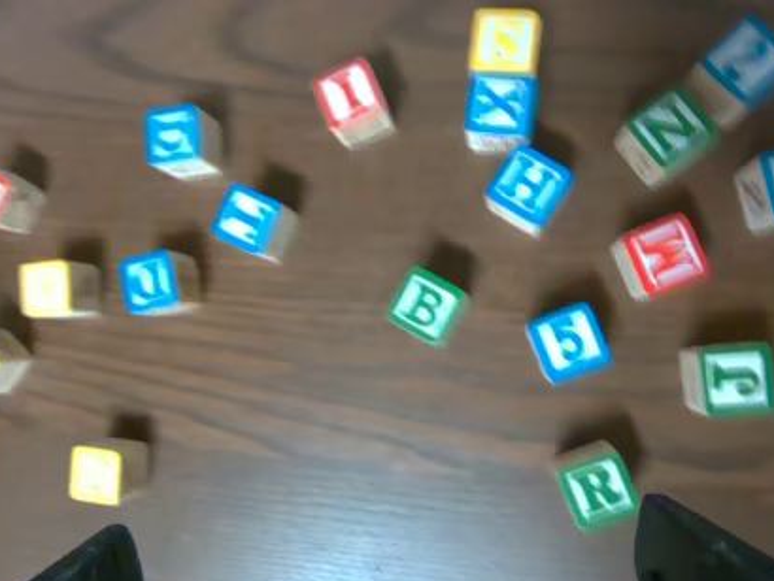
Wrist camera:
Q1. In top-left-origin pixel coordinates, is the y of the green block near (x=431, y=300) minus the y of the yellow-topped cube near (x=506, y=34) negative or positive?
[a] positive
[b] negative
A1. a

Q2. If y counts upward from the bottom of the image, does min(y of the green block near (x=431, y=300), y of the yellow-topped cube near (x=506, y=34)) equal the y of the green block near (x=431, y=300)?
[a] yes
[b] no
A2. a

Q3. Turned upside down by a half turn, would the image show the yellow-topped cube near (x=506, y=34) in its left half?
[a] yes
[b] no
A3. a

